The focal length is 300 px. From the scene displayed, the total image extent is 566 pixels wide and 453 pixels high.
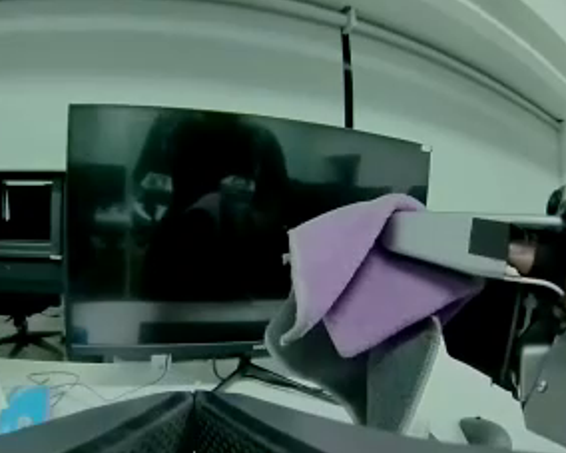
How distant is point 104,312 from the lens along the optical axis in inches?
14.77

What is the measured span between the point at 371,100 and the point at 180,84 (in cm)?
66.5

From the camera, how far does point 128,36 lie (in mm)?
718

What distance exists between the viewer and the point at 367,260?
0.668 feet

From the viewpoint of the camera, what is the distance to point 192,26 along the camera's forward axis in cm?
79.8

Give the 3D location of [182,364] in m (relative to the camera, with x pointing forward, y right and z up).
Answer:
(0.580, -0.203, -0.297)

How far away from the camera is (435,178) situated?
3.978 feet

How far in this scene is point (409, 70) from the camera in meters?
1.153

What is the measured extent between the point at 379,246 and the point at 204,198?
0.919ft

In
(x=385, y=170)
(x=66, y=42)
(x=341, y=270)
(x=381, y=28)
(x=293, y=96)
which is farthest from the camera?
(x=381, y=28)

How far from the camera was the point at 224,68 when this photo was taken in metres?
0.843

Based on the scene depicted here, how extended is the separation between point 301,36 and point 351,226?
0.980 metres

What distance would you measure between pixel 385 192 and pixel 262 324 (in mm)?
317

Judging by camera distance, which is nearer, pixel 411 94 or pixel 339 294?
pixel 339 294

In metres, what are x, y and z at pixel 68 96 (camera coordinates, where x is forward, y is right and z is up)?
(0.655, -0.563, 0.375)

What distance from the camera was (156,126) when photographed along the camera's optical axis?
1.236ft

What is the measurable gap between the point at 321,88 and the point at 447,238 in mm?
931

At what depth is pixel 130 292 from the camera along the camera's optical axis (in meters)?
0.389

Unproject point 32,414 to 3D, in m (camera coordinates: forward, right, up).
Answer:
(0.255, -0.304, -0.246)

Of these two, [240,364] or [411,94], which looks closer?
[240,364]

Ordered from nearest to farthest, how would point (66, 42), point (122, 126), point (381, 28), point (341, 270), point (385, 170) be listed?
point (341, 270) → point (122, 126) → point (385, 170) → point (66, 42) → point (381, 28)

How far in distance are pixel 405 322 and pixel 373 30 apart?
46.50 inches

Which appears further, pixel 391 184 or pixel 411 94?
pixel 411 94
